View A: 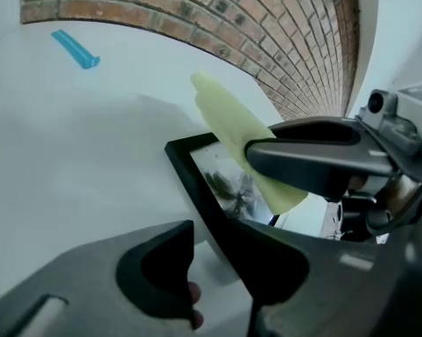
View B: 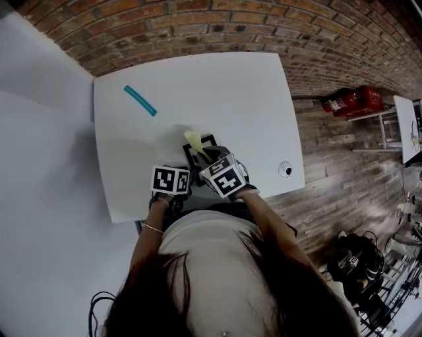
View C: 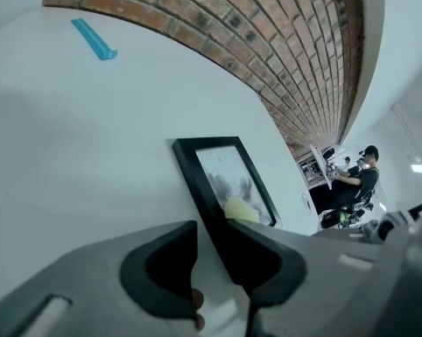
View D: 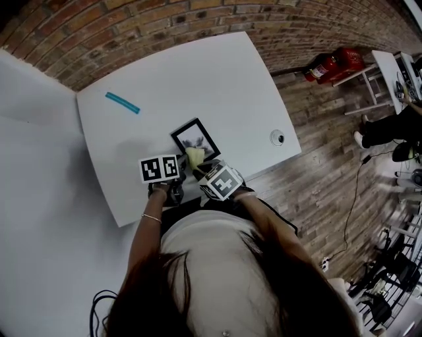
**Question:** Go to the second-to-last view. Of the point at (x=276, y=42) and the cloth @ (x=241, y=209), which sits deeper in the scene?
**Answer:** point at (x=276, y=42)

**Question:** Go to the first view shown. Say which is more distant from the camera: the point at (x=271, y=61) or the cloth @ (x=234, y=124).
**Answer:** point at (x=271, y=61)

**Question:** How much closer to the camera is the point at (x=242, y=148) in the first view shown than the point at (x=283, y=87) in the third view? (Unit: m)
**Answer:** 0.458

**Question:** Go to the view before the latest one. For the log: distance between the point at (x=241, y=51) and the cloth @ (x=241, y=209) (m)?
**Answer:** 0.502

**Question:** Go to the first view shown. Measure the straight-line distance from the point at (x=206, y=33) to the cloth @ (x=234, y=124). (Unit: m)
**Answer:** 0.408

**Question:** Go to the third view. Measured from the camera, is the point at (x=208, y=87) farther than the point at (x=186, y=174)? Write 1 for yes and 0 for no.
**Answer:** 1

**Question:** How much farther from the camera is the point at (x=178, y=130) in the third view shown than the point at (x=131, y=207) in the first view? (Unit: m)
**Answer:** 0.054

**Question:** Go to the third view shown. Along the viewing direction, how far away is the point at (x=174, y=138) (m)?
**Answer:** 0.136

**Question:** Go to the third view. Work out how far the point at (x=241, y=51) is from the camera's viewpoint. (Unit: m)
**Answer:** 0.349

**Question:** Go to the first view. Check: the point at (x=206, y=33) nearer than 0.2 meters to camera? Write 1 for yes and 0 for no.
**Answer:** 0

